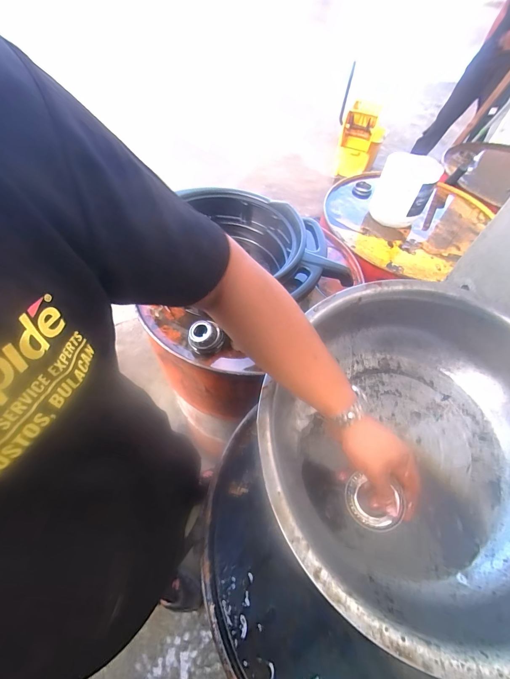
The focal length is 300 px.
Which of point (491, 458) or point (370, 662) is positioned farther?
point (491, 458)

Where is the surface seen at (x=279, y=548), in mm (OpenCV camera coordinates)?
(37, 321, 455)

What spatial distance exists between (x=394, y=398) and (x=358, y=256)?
41.9cm

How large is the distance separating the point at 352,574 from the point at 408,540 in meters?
0.111

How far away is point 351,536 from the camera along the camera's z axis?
458 millimetres

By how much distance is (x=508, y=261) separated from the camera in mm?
493

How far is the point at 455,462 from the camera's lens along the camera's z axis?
53.3 cm

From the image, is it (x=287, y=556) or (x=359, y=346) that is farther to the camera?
(x=359, y=346)

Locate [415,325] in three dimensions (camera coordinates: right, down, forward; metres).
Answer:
(0.311, -0.027, 0.575)

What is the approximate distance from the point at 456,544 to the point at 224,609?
0.363 m

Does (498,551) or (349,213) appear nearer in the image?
(498,551)

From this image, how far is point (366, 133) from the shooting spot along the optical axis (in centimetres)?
215.3

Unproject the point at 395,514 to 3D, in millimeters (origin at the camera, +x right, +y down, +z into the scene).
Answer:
(168, 210, 355)

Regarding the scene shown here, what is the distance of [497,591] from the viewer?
0.406 m

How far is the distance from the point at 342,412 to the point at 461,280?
0.405 m

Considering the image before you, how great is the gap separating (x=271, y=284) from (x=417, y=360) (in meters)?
0.422

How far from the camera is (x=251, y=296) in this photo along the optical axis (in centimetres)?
35.2

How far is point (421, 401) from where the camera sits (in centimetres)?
57.8

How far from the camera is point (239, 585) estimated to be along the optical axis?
430 millimetres

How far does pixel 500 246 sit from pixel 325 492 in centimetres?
50.2

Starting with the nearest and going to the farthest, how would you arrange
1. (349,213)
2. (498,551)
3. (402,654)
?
(402,654)
(498,551)
(349,213)

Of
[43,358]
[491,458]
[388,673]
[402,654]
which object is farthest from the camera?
[491,458]

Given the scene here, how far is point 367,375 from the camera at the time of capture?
605 millimetres
